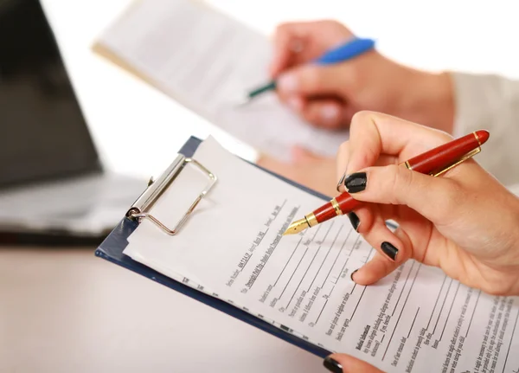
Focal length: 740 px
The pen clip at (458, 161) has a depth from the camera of 46.2 centimetres.
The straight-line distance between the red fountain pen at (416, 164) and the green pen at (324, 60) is 25.2 centimetres.
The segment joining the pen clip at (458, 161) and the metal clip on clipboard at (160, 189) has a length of 18.9 centimetres.
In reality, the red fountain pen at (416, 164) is 1.1 centimetres wide.
